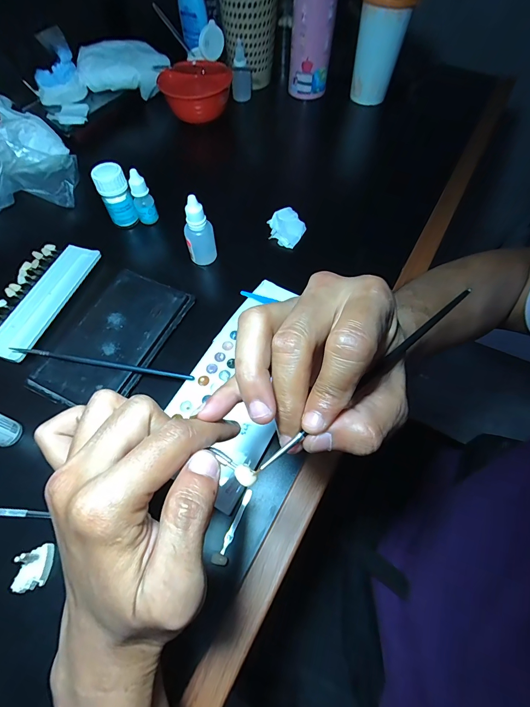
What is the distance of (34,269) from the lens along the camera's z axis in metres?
0.380

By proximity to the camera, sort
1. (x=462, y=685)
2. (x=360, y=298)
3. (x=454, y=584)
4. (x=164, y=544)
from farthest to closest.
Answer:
(x=454, y=584) > (x=462, y=685) > (x=360, y=298) > (x=164, y=544)

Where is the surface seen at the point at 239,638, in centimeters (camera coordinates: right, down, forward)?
(-1.7, 18.9, 22.5)

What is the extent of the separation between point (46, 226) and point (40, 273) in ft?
0.375

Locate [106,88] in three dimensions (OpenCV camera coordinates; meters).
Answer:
(-0.241, -0.402, 0.511)

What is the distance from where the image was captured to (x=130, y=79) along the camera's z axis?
1.649ft

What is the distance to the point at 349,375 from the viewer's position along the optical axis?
152 millimetres

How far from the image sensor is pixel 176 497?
0.147 m

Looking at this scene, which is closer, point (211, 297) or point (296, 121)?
point (211, 297)

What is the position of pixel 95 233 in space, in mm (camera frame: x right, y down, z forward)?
(-229, -162, 453)

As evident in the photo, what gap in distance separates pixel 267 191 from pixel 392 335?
561 millimetres

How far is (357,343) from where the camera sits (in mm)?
147

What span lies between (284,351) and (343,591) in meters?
0.412

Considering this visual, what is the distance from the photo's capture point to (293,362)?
15.9 cm

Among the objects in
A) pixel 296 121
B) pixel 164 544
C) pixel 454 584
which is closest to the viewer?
pixel 164 544

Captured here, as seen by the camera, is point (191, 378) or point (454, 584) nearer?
point (191, 378)

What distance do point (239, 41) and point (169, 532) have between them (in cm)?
65.2

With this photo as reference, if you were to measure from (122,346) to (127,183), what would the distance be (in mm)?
196

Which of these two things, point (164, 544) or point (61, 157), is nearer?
point (164, 544)

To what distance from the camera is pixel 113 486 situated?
14.0 cm

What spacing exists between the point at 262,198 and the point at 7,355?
51.1 centimetres

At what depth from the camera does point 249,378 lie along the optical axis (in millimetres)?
155

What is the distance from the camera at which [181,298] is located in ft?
1.145
